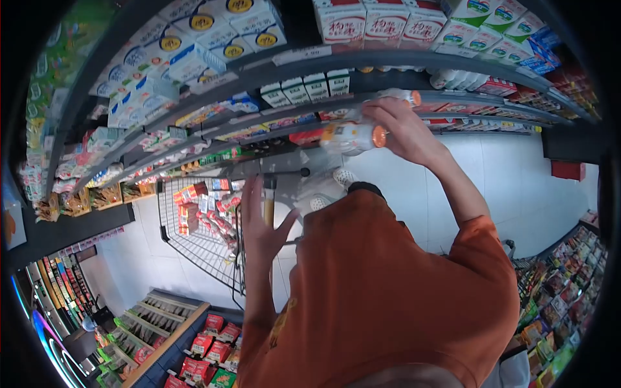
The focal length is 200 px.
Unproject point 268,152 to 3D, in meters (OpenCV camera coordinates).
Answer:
(-0.267, -0.308, 1.296)

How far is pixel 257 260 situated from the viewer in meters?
0.351

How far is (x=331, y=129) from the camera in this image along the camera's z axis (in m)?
0.307

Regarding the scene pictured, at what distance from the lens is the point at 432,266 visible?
229 mm

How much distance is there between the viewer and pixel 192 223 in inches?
41.83

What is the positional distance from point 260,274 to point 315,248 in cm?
12.2

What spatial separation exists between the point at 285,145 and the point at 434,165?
44.17 inches

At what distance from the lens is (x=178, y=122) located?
55.9 centimetres

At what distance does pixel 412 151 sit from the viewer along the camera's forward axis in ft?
0.906

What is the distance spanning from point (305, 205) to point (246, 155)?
552mm

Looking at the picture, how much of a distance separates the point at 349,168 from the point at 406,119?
1.096m

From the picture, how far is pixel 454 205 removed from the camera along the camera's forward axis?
0.305 m

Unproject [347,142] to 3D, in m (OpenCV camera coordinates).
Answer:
(0.060, -0.086, 0.294)

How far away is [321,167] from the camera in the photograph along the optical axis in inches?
53.74

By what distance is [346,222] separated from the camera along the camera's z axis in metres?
0.431

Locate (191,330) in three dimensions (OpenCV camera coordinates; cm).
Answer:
(-110.3, 124.7, 133.9)
